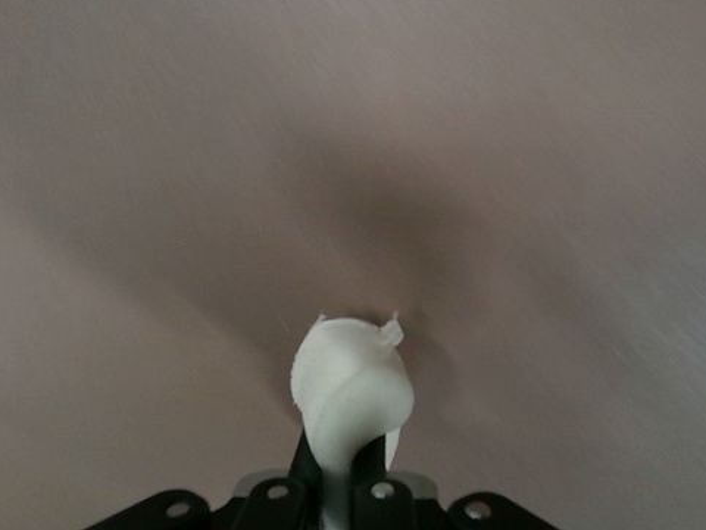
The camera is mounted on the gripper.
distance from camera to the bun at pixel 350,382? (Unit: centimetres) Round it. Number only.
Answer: 14
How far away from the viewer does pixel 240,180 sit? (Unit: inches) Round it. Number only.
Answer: 6
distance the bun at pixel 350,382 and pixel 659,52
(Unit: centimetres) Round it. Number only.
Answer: 11
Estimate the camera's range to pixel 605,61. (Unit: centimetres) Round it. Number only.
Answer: 14
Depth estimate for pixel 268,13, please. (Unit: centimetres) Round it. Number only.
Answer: 15
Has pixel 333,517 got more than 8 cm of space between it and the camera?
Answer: Yes.
